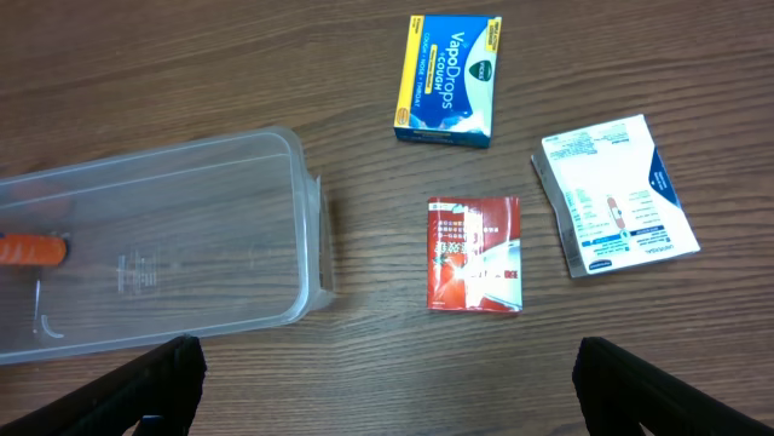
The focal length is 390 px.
If the two vertical halves of the frame changed places, would the part of the container @ [189, 219] be found to the left of the centre line?
Answer:
no
Compared with panning left, does panning the camera right carry less or more chance of the white box @ [624, 229] blocking the middle of the view?
Answer:
more
If this image were split down the middle into two tiles, which tile would hold the white box @ [624, 229], left or right?
Answer:
right
If this photo were rotated 180 degrees, which side would the container @ [189, 219] be on, left or right?
Answer:
right
If the next step is grabbing the red packet @ [474, 224], which way, left or right in the camera image, should the gripper head?
Answer:
right
